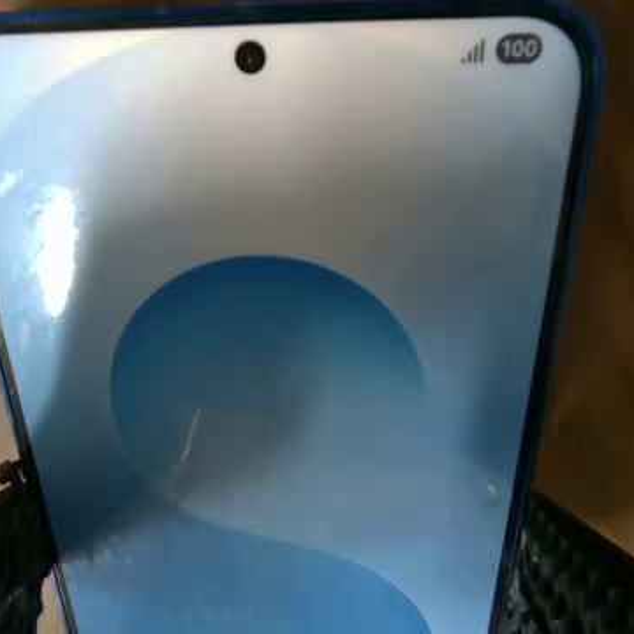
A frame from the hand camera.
- pre-approach TCP alignment for the phone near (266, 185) (millimetres; positive means right and down): [-1, -56]
